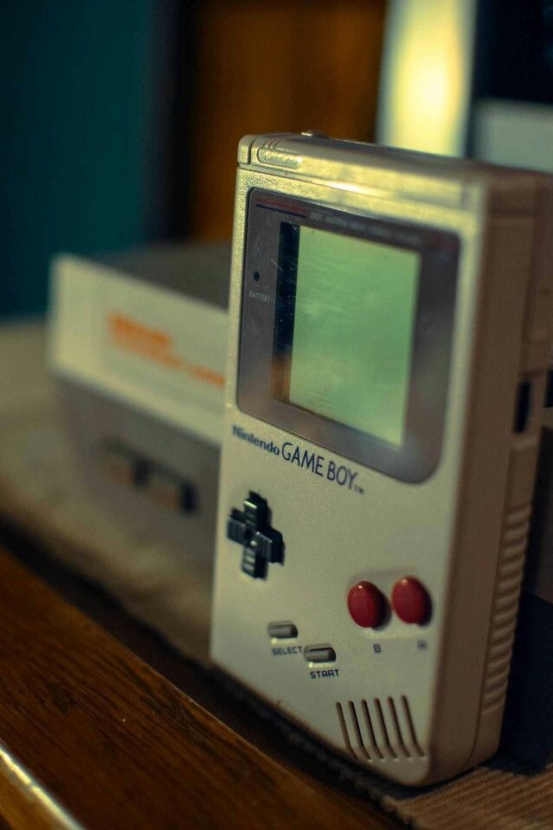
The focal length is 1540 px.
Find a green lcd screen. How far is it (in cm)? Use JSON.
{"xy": [353, 331], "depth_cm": 38.8}
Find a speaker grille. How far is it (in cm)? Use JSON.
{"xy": [379, 730], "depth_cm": 39.7}
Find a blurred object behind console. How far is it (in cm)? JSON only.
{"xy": [145, 383], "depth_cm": 54.9}
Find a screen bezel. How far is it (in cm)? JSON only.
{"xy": [424, 334], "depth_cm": 36.6}
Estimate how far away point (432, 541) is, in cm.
37.1
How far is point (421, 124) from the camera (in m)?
0.613
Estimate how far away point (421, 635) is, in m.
0.380
